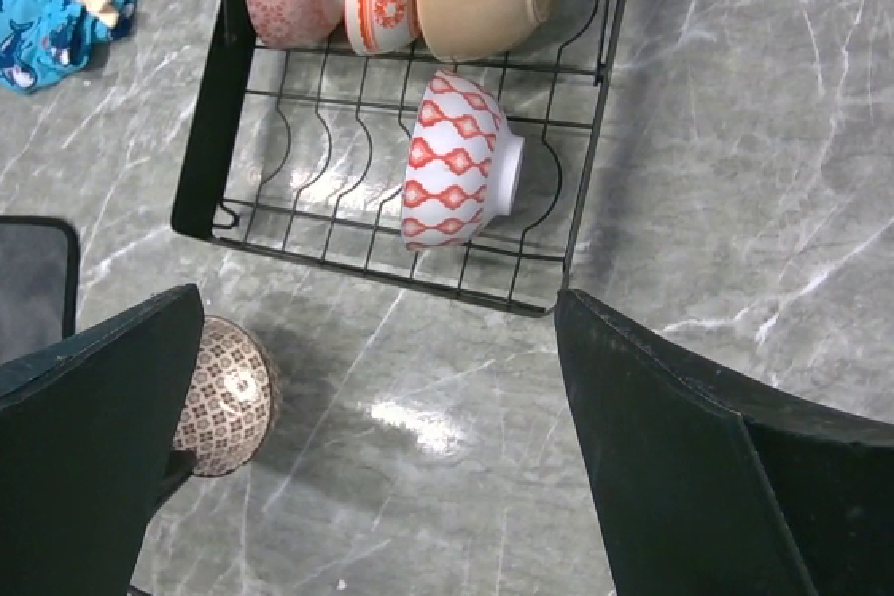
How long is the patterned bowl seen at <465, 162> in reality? 9.7 cm
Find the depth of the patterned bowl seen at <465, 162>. 34.8 cm
